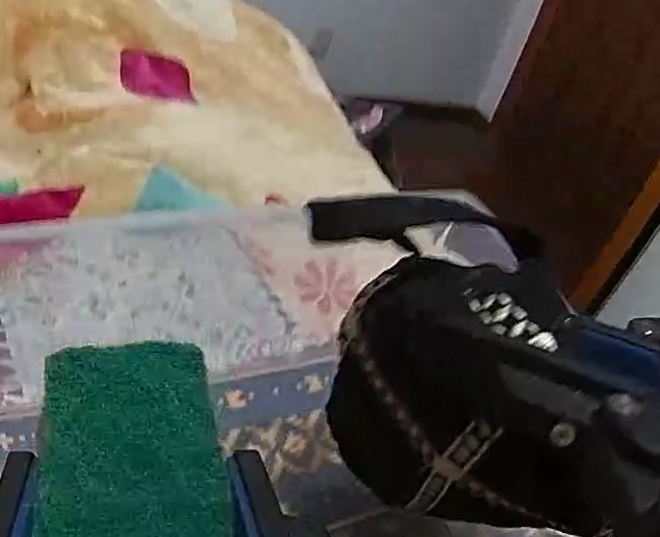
Q1. The spot at (363,345) to the spot at (466,124), how far, in centimetres?
A1. ~241.2 cm.

Q2. Distance of the spot at (356,389) relative to the spot at (103,476), in centimetres?
A2. ~7.3 cm.

Q3. Distance of the spot at (341,53) from the lens, in centimetres?
A3. ~191.4 cm.

Q4. If I'm looking through this camera, how far away is the spot at (356,389), in centimetres?
A4. ~15.7 cm.

Q5. What distance separates the spot at (376,442) from the camera, in centimetres?
A5. ~15.4 cm.

Q6. How far off is the spot at (466,124) from whoever took this picture, in centimetres?
A6. ~242.9 cm.

Q7. What's the depth of the spot at (103,476) in this frame, in centimetres?
A7. ~9.9 cm.

Q8. What's the camera depth reading for the spot at (363,345), in centimetres?
A8. ~15.4 cm.

